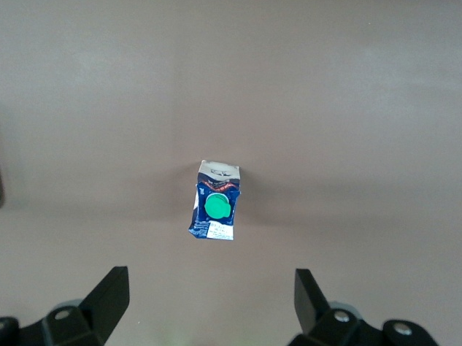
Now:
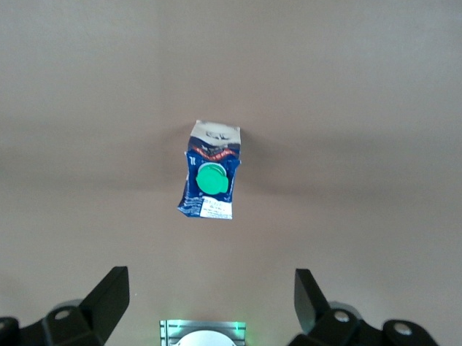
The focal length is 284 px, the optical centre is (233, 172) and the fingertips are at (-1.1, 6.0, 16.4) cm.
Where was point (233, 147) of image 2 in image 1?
[234, 181]
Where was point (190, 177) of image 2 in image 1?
[200, 204]
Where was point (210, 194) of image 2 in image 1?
[216, 218]
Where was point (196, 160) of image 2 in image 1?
[205, 190]
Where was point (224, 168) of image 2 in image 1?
[227, 198]
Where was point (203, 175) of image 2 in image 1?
[210, 203]
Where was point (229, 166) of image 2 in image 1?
[231, 195]
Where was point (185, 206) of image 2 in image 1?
[195, 228]
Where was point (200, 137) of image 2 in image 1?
[206, 173]
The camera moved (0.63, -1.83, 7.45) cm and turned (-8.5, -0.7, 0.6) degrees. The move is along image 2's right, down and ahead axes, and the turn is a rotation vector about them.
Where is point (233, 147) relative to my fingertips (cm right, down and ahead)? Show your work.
In image 1: (234, 181)
Lens distortion: small
With the camera's turn undone = (234, 181) rotated by (8.5, 0.7, -0.6) degrees = (237, 139)
Disparity in y = 139 - 147 = -8 px, too small to triangulate
Depth ≈ 36.0 cm
Right of the camera = (x - centre x) * depth / focal length = (233 - 233) * 36.0 / 284 = 0.0 cm
Down from the camera = (y - centre y) * depth / focal length = (147 - 172) * 36.0 / 284 = -3.2 cm
Offset = (right, down, depth) - fingertips = (0.0, -3.2, 36.0) - (-1.1, 6.0, 16.4) = (1.1, -9.2, 19.6) cm
Between the fingers? no
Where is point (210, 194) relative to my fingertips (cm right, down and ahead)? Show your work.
In image 1: (216, 218)
Lens distortion: small
With the camera's turn undone = (216, 218) rotated by (8.5, 0.7, -0.6) degrees = (220, 176)
Disparity in y = 176 - 194 = -18 px
Pixels from centre = 176 - 172 = 4 px
Depth = (focal length * move down - pixels from centre * move ahead) / disparity = (284 * (-1.83) - 4 * 7.45) / (-18) = (-519.72 - 29.8) / (-18) = -549.52 / (-18) = 30.5 cm
Right of the camera = (x - centre x) * depth / focal length = (210 - 233) * 30.5 / 284 = -2.5 cm
Down from the camera = (y - centre y) * depth / focal length = (194 - 172) * 30.5 / 284 = 2.4 cm
Offset = (right, down, depth) - fingertips = (-2.5, 2.4, 30.5) - (-1.1, 6.0, 16.4) = (-1.4, -3.6, 14.1) cm
Between the fingers? no
